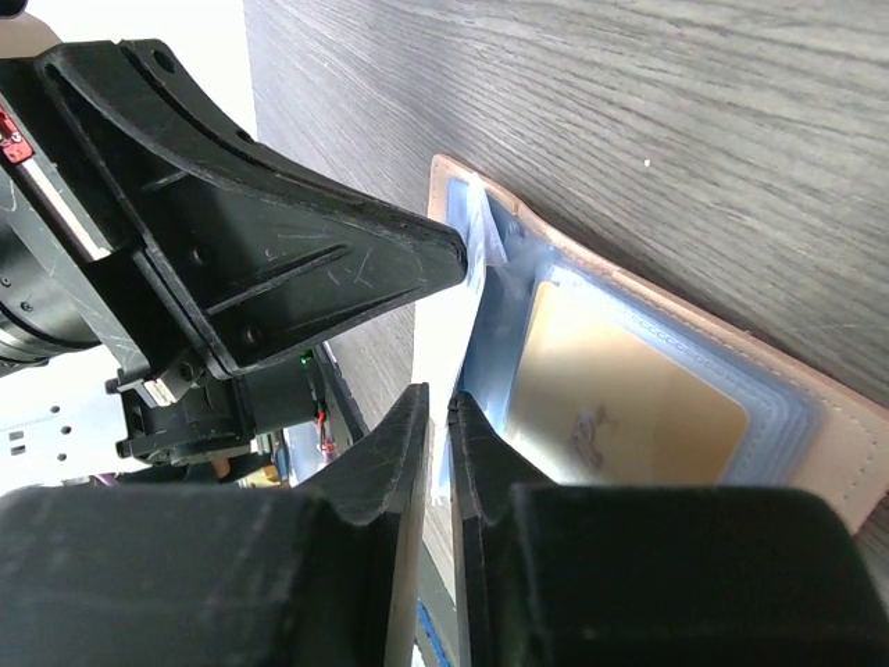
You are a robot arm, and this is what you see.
Q1. Quick sanity check: is the yellowish card closer than 7 cm to the end effector tips? Return a boolean.
A1. True

